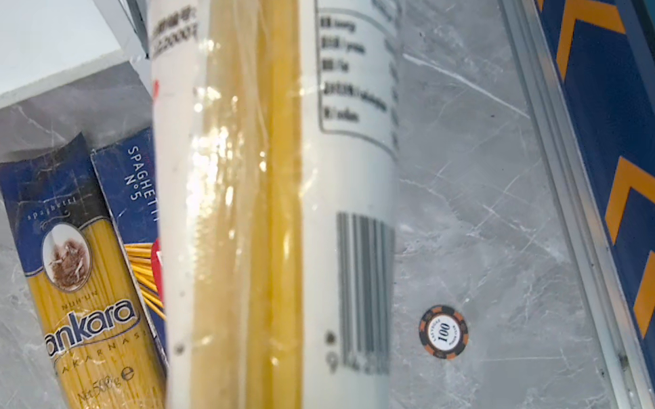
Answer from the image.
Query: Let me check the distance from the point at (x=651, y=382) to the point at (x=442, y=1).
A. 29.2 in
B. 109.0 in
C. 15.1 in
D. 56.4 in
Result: C
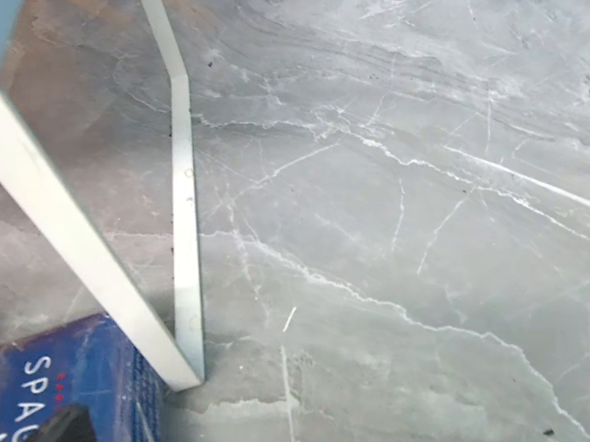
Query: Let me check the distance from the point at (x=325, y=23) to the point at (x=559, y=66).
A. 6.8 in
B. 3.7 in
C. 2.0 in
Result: A
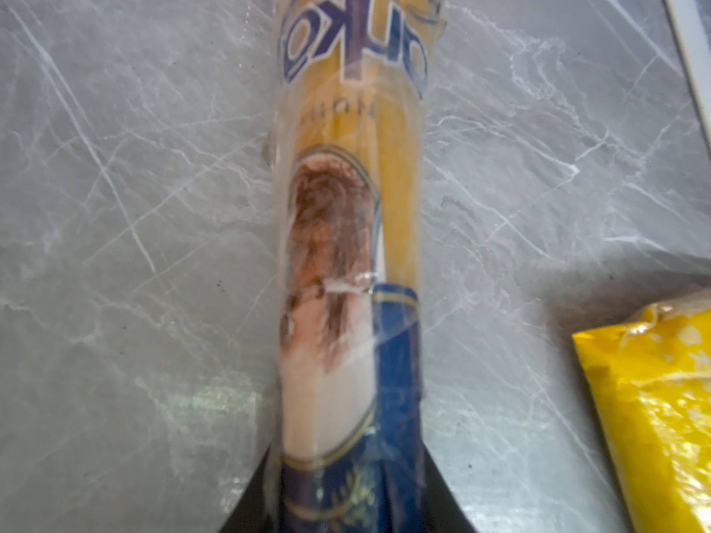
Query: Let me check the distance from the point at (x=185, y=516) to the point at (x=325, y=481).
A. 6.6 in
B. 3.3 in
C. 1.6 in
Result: B
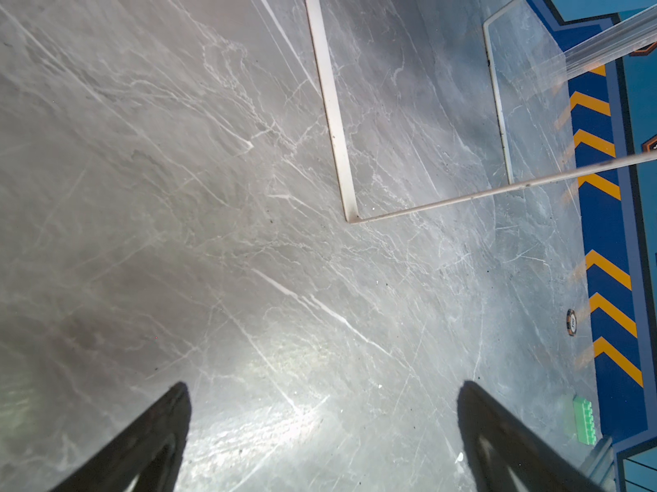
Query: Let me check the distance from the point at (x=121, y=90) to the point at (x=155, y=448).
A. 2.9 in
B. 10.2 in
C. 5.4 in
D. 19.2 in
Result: C
